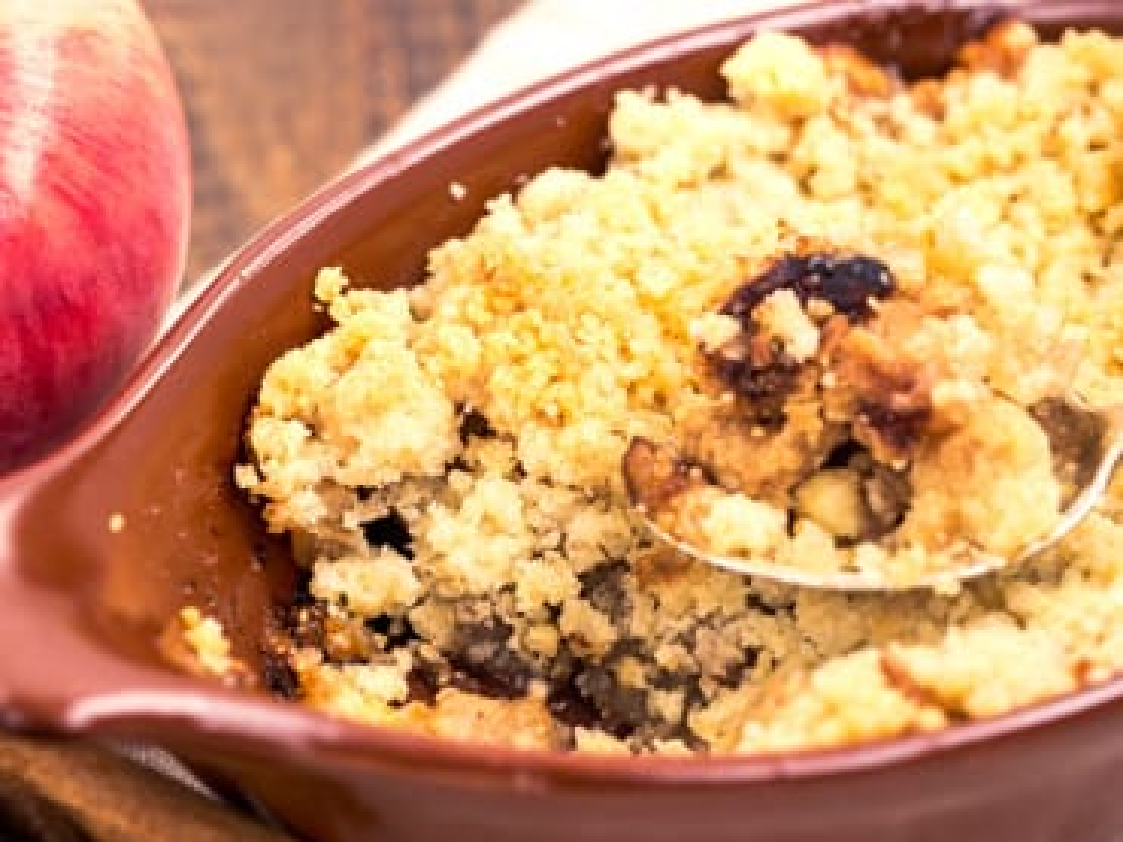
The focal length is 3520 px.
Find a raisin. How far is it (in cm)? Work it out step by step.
Pixel: (815, 283)
Edge pixels: (727, 298), (891, 277)
Apparent size = sqrt((891 - 727)**2 + (298 - 277)**2) = 165 px
Real size ~ 1.8 cm
Depth = focal length * real size / apparent size = 3520 * 1.8 / 165 = 38.4 cm
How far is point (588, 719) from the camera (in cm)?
39.3
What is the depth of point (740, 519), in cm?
37.4
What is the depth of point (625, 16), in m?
0.504
